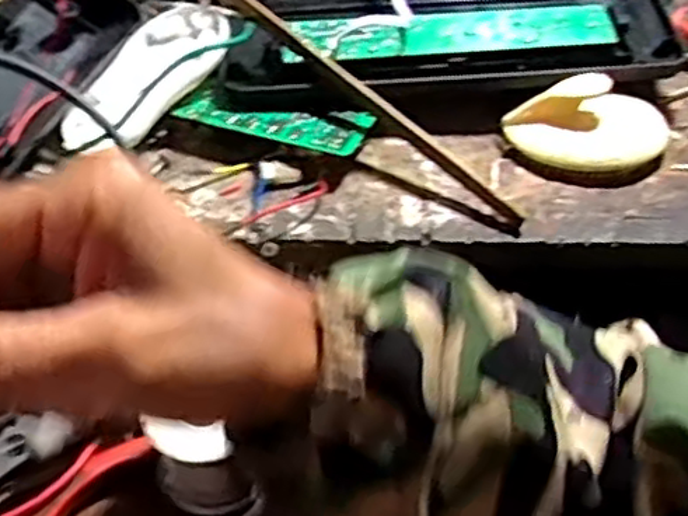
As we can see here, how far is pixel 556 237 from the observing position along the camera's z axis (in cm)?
46.2

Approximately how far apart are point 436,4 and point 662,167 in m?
0.186

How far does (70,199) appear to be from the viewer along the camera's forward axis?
0.765 feet

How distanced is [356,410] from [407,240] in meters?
0.201

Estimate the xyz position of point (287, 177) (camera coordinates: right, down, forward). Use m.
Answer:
(-0.032, -0.046, 0.484)

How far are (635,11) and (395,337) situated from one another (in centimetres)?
38.1

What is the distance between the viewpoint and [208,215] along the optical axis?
472 millimetres

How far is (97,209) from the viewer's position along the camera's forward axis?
23.5cm

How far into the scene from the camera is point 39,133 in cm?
47.7

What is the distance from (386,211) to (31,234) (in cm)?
26.6

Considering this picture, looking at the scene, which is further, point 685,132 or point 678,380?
point 685,132

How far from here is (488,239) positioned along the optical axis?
0.462 m

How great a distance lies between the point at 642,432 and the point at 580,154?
0.636ft

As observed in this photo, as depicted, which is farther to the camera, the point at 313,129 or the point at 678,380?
the point at 313,129

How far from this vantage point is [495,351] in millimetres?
308

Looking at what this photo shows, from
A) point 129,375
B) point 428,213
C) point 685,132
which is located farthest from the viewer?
point 685,132

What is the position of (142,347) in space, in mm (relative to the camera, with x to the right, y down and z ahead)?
(-54, 24, 229)

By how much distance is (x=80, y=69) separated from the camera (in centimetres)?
52.5

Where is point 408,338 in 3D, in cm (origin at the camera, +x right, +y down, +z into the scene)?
(2.1, 2.6, 27.3)

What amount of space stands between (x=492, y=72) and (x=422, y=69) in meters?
0.043

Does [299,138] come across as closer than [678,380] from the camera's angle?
No

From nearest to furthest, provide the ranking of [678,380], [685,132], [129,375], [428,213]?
[129,375] → [678,380] → [428,213] → [685,132]

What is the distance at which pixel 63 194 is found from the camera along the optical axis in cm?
23.4
